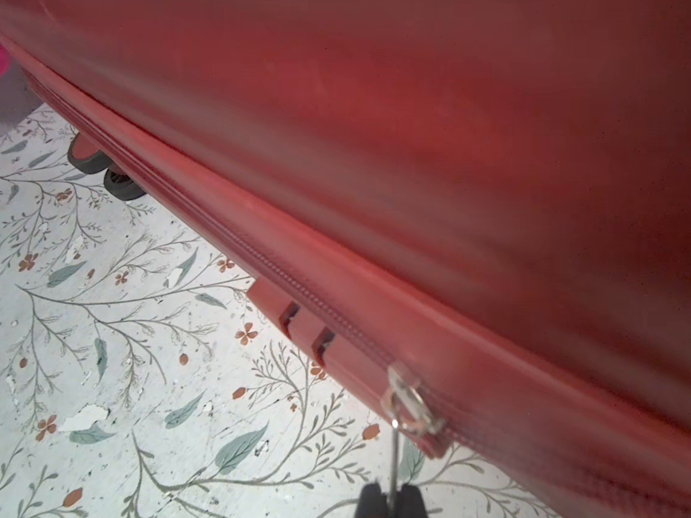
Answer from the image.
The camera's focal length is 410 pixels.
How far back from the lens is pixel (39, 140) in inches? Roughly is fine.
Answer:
20 inches
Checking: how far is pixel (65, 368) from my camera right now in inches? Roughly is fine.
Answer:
12 inches
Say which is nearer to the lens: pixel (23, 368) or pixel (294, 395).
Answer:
pixel (294, 395)
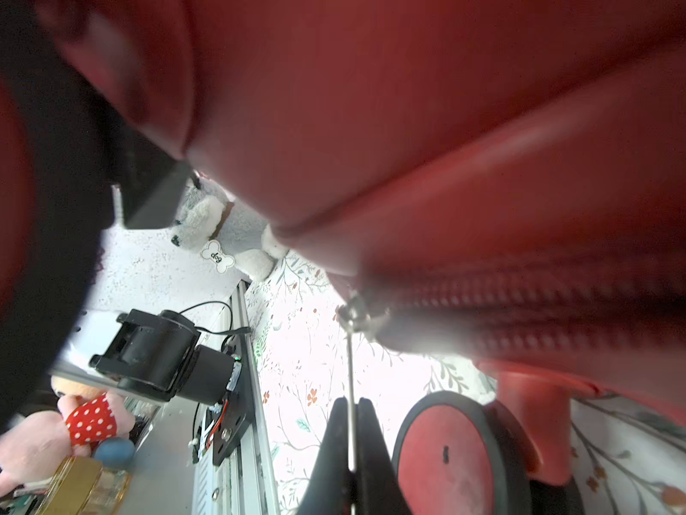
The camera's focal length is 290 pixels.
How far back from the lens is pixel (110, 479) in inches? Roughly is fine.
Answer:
23 inches
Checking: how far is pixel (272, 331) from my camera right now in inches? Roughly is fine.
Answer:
16 inches
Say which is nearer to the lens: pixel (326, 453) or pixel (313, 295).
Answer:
pixel (326, 453)
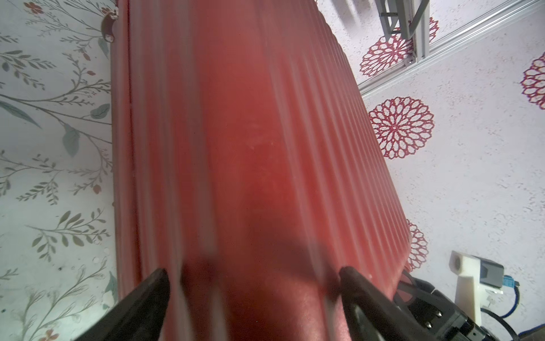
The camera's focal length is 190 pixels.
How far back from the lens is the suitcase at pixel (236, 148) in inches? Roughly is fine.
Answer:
3 inches
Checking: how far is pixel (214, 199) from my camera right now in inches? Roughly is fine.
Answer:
3 inches
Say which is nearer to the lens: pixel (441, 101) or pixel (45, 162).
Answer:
pixel (45, 162)
